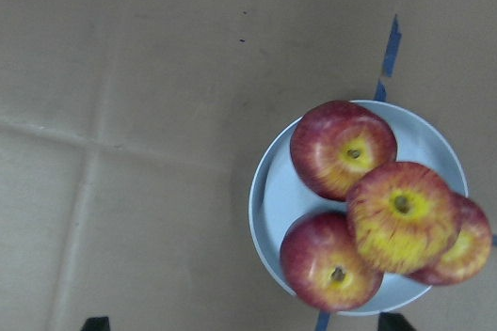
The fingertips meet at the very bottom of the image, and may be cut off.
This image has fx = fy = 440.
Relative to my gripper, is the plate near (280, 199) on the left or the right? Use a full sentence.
Compared with the jaws, the plate near (280, 199) is off to the right.
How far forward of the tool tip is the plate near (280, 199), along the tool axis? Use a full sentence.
Along the tool axis, the plate near (280, 199) sits beyond the tool tip by 8.7 in.
